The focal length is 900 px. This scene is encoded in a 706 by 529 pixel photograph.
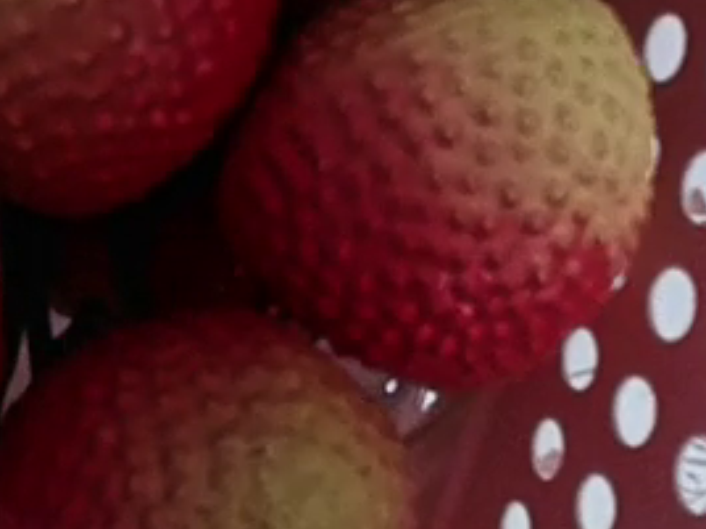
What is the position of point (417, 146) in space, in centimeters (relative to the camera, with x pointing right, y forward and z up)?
(0.5, 6.6, 0.9)

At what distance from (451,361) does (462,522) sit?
93 mm

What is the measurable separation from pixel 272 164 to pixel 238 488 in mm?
26

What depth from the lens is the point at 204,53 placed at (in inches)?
2.49

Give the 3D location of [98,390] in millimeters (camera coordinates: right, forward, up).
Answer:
(-18, 62, -9)

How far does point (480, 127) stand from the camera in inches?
2.60

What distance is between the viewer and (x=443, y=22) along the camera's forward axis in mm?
67

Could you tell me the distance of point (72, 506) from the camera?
5.9 centimetres

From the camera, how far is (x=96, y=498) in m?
0.058

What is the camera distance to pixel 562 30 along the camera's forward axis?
0.224 feet

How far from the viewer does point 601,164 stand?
0.227 feet

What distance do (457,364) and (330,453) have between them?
16mm

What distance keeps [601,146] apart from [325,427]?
3.0cm

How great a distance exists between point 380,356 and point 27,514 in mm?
32

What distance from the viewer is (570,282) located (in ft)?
0.235

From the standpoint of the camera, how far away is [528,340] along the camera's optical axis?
7.4cm

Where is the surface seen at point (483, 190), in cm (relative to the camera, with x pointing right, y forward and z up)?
(1.0, 6.7, 0.5)
